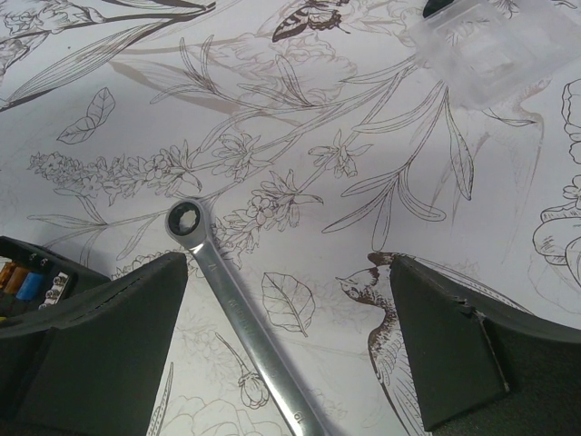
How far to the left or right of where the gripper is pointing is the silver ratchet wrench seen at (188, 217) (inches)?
left by 3.0in
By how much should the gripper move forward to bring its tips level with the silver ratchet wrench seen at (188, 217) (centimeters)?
about 9.5cm
